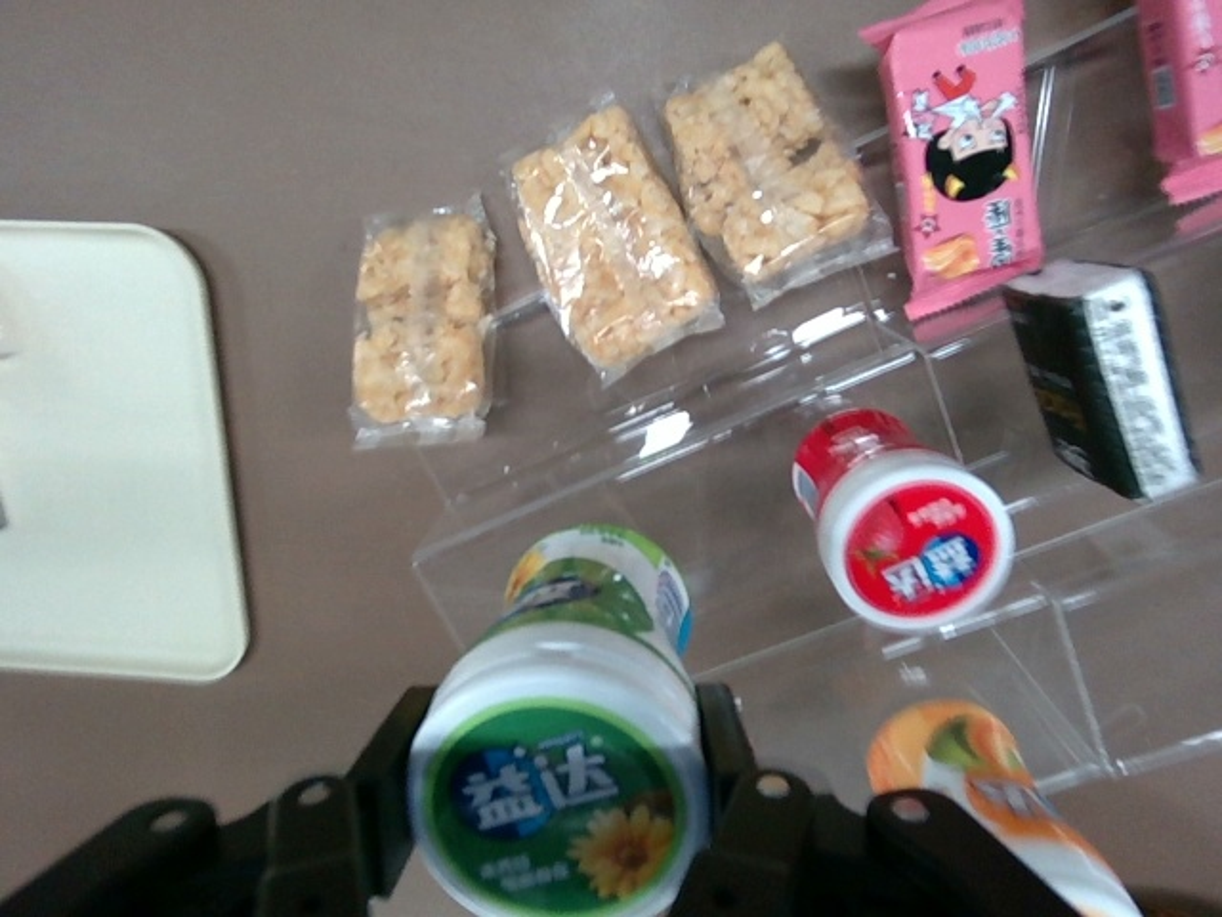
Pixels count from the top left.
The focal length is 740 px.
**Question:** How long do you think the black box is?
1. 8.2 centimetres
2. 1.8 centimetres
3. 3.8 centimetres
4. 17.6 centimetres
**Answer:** 1. 8.2 centimetres

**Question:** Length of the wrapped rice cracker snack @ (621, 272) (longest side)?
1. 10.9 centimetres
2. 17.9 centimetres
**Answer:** 1. 10.9 centimetres

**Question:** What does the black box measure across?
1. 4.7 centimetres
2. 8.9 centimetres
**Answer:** 1. 4.7 centimetres

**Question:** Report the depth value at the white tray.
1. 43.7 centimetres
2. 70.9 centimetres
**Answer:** 1. 43.7 centimetres

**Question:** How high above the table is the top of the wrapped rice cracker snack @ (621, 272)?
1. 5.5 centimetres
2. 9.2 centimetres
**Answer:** 1. 5.5 centimetres

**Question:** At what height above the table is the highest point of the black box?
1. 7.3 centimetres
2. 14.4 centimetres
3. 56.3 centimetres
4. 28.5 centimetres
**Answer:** 2. 14.4 centimetres

